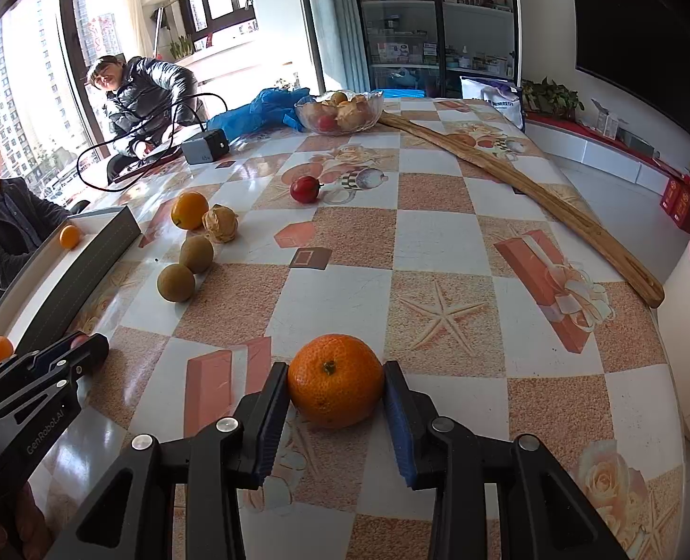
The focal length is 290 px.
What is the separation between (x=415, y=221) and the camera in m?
0.205

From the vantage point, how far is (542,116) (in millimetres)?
1342

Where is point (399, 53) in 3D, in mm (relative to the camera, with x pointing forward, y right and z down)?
(1349, 341, -1373)

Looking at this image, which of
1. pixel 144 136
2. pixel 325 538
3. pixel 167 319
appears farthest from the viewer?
pixel 144 136

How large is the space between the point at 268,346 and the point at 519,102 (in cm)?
169.2

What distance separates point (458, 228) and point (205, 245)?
17.9 cm

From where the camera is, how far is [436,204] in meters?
0.219

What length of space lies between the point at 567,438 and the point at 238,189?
330 mm

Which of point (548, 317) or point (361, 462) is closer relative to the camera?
point (361, 462)

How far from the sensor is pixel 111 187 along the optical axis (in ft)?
1.381

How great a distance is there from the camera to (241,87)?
135.6 cm

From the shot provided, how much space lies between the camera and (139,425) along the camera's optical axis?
11.4 centimetres

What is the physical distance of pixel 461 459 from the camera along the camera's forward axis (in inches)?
2.31

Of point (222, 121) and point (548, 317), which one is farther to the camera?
point (222, 121)

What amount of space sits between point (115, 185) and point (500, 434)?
66.1 centimetres

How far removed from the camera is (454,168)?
0.862 feet

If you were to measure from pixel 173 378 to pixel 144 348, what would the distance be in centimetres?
3.9

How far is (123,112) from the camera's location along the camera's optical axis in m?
0.948

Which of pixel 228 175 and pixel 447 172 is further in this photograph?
pixel 228 175

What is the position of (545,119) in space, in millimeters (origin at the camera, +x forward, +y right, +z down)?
(1307, 1264, -1026)

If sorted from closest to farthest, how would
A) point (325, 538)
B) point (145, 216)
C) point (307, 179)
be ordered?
point (325, 538), point (307, 179), point (145, 216)

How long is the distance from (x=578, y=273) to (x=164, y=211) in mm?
389

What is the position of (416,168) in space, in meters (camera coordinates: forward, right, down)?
(0.265, 0.070, -0.109)
